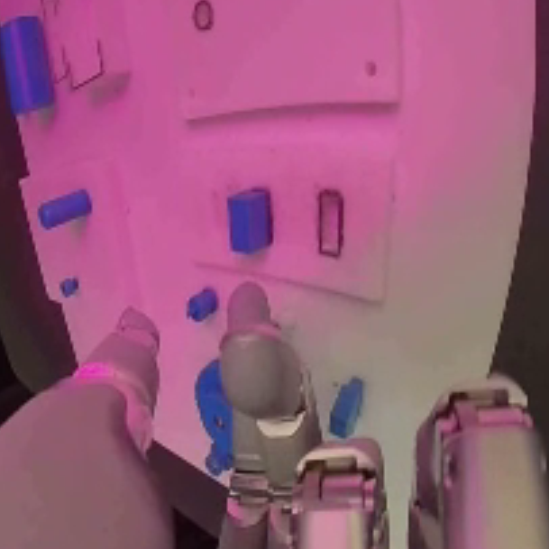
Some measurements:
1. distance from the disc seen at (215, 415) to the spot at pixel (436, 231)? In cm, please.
My estimate is 15.8 centimetres.
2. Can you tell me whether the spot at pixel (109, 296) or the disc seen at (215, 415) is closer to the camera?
The disc seen at (215, 415) is closest.
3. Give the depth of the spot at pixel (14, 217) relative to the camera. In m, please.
0.354 metres or so.
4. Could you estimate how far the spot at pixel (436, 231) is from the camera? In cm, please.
It's about 14.7 centimetres away.
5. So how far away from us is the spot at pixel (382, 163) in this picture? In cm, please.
It's about 14.8 centimetres away.
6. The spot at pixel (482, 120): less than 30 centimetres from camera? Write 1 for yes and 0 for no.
1
